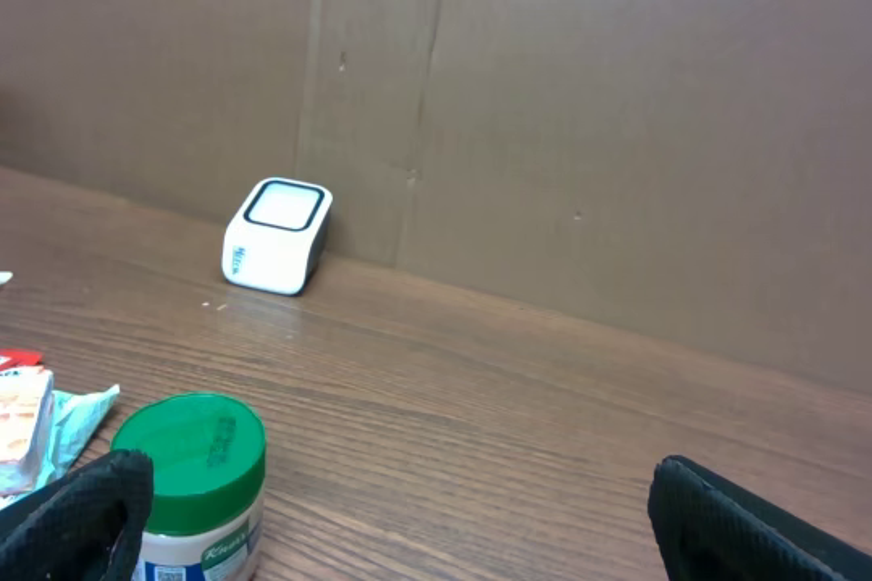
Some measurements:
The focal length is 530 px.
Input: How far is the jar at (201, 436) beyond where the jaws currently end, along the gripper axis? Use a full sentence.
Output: Along the gripper's pointing direction, the jar at (201, 436) lies ahead of the fingertips by 11.5cm.
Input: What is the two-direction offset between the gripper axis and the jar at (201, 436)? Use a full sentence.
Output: The sideways and vertical offset from the gripper's axis to the jar at (201, 436) is 9.2cm left and 8.9cm down.
